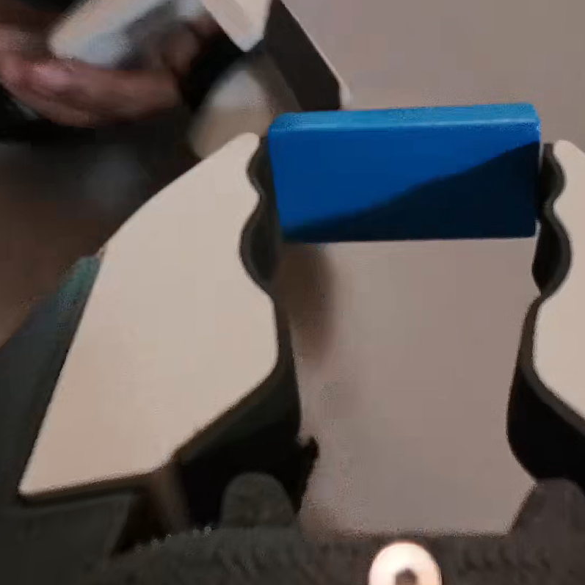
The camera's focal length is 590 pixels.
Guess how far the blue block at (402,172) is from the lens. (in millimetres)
127
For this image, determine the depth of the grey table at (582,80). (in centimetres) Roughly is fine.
29
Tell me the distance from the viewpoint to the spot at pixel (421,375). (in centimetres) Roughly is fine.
21
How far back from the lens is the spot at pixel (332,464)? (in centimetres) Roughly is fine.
19
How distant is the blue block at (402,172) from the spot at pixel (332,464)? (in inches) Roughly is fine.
4
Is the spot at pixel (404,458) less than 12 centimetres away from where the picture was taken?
no
